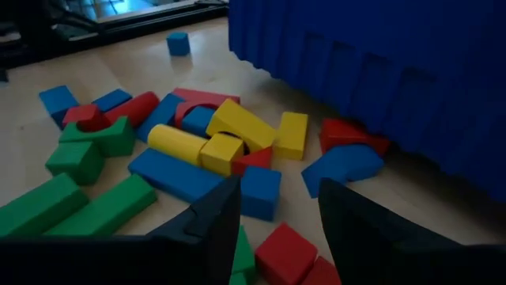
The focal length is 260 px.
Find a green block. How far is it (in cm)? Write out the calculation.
Position in the image: (32, 214)
Endpoints: (29, 192), (50, 228)
Apparent size = √((50 - 29)² + (228 - 192)²) = 42 px
Actual size ≈ 3.2 cm
Depth = focal length · actual size / apparent size = 260 · 3.2 / 42 = 19.8 cm
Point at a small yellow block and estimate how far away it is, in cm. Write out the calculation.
Position in the image: (224, 147)
Endpoints: (215, 171), (228, 135)
Apparent size = √((228 - 215)² + (171 - 135)²) = 38 px
Actual size ≈ 3.5 cm
Depth = focal length · actual size / apparent size = 260 · 3.5 / 38 = 23.9 cm
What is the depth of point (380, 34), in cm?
19.1
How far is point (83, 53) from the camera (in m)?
0.46
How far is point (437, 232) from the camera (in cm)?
20.3
